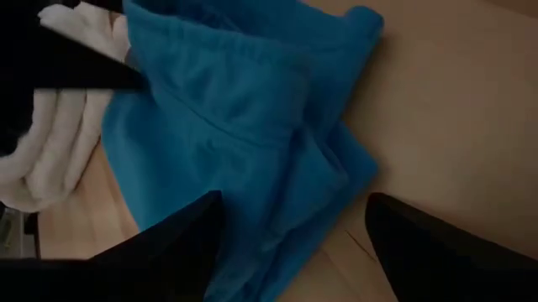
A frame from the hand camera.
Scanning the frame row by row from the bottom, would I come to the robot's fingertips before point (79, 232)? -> no
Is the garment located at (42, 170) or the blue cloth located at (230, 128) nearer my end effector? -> blue cloth
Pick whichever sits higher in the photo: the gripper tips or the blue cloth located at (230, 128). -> the blue cloth located at (230, 128)
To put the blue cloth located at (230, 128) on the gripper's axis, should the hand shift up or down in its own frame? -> up
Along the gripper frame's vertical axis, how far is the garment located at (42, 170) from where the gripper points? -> 60 mm down
